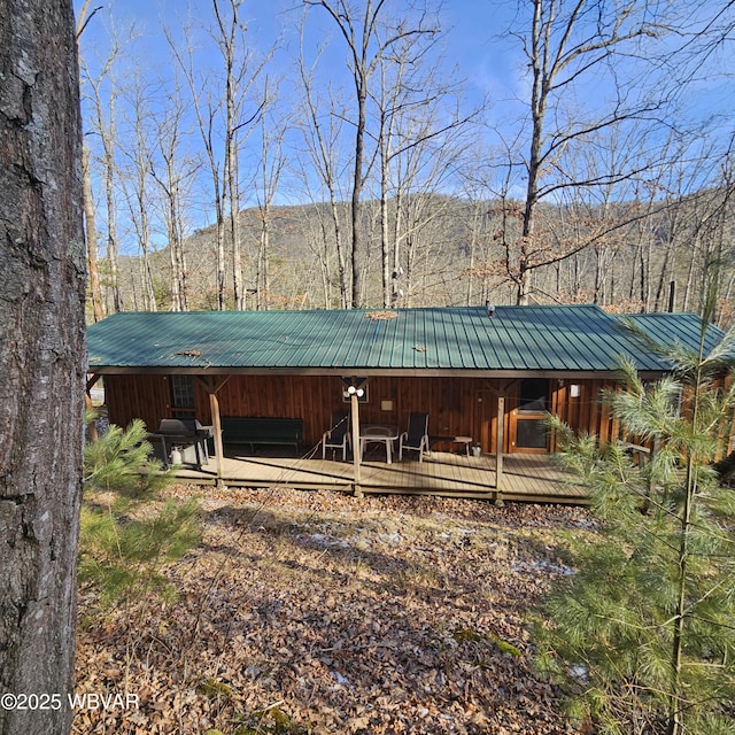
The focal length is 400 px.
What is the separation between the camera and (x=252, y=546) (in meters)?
5.79

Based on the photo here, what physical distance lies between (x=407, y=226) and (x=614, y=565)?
21.6 meters

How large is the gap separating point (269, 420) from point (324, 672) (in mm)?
5964

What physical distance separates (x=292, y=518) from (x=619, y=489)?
550 centimetres

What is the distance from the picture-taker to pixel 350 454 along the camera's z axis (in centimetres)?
893

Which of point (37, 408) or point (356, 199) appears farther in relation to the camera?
point (356, 199)

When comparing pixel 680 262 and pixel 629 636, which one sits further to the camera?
pixel 680 262

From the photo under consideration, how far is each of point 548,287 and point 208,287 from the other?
2549cm

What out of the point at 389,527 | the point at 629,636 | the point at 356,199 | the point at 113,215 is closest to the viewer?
the point at 629,636

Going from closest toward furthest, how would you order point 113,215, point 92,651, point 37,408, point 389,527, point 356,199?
point 37,408, point 92,651, point 389,527, point 356,199, point 113,215

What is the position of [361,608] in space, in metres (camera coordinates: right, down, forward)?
(-0.07, 2.68, 4.45)

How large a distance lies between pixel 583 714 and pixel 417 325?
7.24 meters

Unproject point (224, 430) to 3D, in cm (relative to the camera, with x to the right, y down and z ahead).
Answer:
(-326, 143, 912)

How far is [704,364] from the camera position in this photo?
2033 millimetres

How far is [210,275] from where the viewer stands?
27625 mm

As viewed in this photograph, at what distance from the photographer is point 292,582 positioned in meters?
4.91

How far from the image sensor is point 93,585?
2.78 m

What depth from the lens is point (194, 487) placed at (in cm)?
789

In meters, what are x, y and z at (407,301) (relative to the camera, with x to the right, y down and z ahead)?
(2.11, -3.51, 21.28)

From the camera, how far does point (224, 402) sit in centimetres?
945

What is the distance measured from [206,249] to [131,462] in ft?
87.6

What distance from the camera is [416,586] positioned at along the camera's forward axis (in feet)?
16.0

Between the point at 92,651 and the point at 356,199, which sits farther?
the point at 356,199
